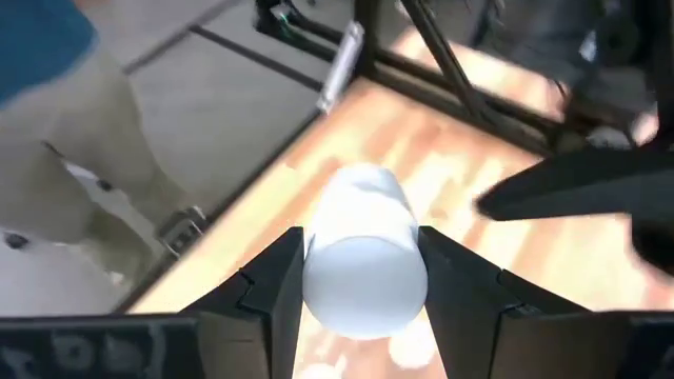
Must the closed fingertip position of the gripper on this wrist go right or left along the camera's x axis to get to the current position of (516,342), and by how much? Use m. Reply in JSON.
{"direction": "right", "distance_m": 0.020}

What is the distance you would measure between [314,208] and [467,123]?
31.0cm

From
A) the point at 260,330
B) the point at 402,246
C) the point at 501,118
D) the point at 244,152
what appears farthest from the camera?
the point at 244,152

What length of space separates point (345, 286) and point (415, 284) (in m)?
0.019

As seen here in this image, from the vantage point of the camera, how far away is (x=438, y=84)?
634 mm

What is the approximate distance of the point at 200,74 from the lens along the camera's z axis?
205.1 centimetres

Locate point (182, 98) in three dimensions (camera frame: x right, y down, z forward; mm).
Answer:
(-874, -514, 1951)

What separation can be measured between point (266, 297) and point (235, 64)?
2.235 metres

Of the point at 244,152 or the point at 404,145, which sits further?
the point at 244,152

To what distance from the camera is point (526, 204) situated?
107mm

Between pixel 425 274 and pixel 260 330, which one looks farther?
pixel 425 274

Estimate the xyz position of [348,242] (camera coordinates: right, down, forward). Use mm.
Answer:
(3, 14, 89)

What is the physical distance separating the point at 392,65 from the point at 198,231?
0.471 m

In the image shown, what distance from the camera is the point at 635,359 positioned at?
37mm

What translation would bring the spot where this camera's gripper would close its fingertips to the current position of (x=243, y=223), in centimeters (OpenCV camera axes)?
(-14.6, 3.4, 39.9)

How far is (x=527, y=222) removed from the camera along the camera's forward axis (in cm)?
49.3

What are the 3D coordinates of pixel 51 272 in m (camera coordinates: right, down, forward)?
(-1.097, 0.325, 1.305)

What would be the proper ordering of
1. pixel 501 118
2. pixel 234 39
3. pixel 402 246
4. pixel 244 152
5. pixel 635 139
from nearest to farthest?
pixel 402 246
pixel 635 139
pixel 501 118
pixel 244 152
pixel 234 39

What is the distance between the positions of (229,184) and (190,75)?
881mm

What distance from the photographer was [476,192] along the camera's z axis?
52.5 centimetres

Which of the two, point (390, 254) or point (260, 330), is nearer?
point (260, 330)

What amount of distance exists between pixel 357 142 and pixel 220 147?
1.321m

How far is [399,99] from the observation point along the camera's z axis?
639 mm

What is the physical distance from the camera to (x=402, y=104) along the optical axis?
2.073 ft

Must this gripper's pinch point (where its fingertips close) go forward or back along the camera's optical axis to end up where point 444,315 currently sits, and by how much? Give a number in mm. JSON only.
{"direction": "back", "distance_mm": 26}

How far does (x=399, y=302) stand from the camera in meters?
0.093

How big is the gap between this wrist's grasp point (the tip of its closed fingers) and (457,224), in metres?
0.423
